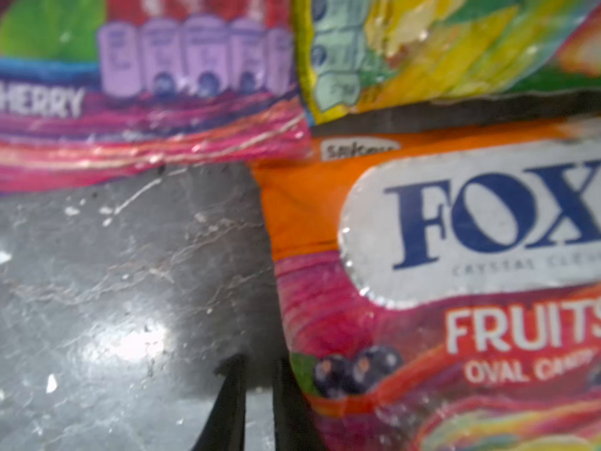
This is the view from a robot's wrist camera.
### Which sits further from the lens, the purple pouch at pixel <73, 117> or pixel <460, 172>?
Pixel <460, 172>.

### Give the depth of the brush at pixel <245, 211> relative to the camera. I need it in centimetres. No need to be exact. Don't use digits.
No brush in this image.

### Point to an orange pouch.
<482, 273>

### Need depth of pixel <365, 298> from the camera. I need it in centimetres. No need to be exact. Don't use digits.
Seven centimetres.

